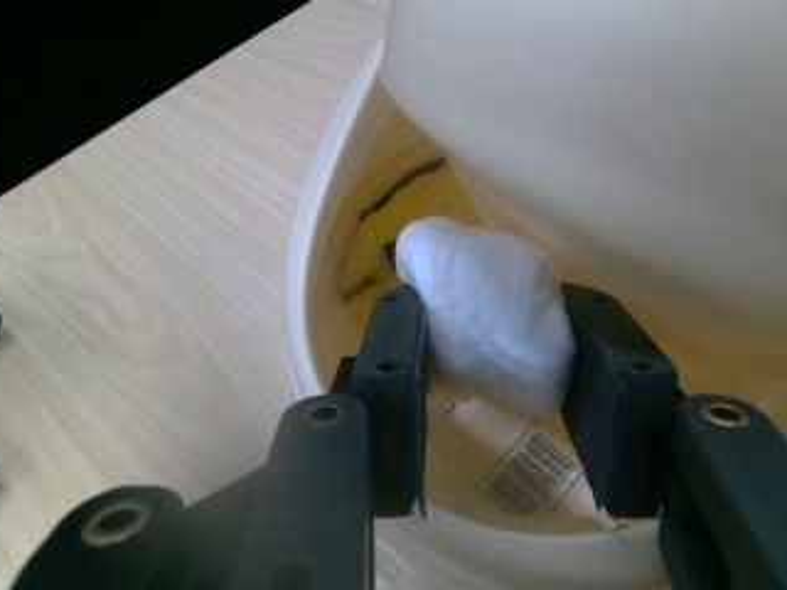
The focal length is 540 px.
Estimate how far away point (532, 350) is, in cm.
9.1
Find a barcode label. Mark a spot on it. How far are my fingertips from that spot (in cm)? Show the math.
Where the fingertips would meet: pixel (486, 325), depth ~ 11.2 cm
Barcode label: pixel (537, 473), depth ~ 22.7 cm
Ahead = object depth - fingertip depth = 22.7 - 11.2 = 11.5 cm
Right of the fingertips ~ 3.1 cm
Down from the fingertips ~ 6.9 cm
Total distance = sqrt(ahead**2 + right**2 + down**2) = sqrt(11.5**2 + 3.1**2 + 6.9**2) = 13.8 cm
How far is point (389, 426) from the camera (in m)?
0.075
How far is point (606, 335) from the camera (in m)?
0.085
